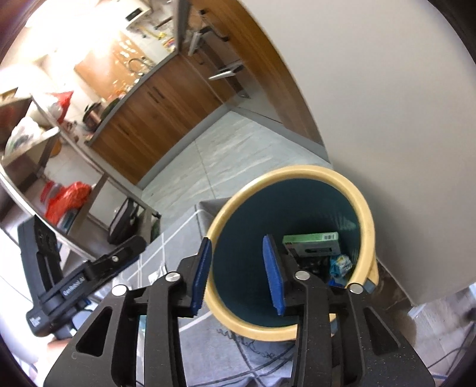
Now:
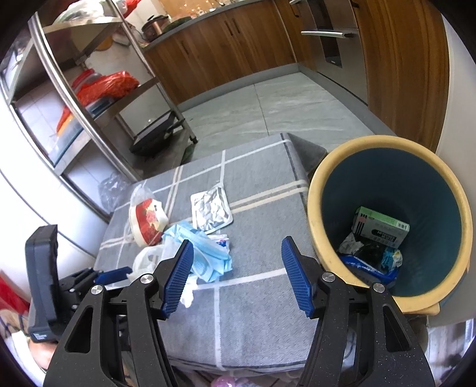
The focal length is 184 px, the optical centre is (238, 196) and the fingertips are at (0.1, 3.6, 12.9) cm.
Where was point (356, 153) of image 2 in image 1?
[248, 198]
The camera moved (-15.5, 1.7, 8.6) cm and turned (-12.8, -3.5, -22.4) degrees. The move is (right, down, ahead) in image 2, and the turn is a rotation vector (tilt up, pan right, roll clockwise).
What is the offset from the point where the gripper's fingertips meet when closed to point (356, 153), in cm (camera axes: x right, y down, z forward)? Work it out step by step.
Same point in image 1: (248, 198)
Lens distortion: too large to triangulate
Depth ≈ 23.7 cm
Right of the camera ≈ 18.3 cm
Down from the camera ≈ -6.8 cm
Offset = (right, down, depth) - fingertips = (18.3, -6.8, 23.7) - (0.1, 3.6, 12.9) = (18.2, -10.4, 10.8) cm
Between the fingers? no
